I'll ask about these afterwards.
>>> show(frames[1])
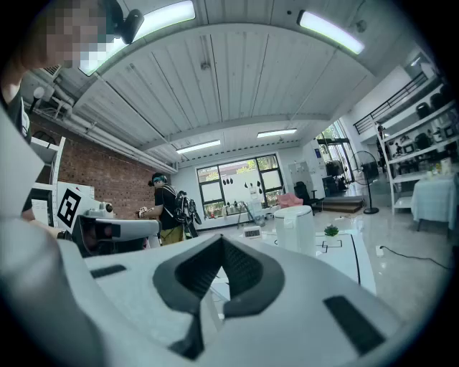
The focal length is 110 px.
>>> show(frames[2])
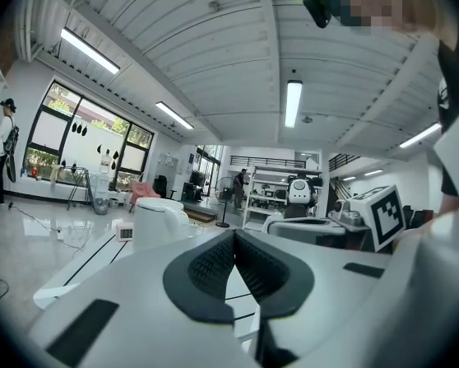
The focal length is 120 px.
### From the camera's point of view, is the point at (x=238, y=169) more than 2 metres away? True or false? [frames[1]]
true

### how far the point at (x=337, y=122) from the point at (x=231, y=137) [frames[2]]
about 3.18 metres

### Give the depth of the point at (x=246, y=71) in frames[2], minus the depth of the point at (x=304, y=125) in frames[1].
-1.42 metres

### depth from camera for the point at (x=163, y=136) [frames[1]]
about 2.30 metres

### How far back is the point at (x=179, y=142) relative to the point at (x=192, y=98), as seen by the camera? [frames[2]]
about 2.44 metres

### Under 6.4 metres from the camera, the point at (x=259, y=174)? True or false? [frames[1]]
true

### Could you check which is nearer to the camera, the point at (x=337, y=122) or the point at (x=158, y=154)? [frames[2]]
the point at (x=337, y=122)

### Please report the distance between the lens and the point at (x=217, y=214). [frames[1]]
about 4.25 metres

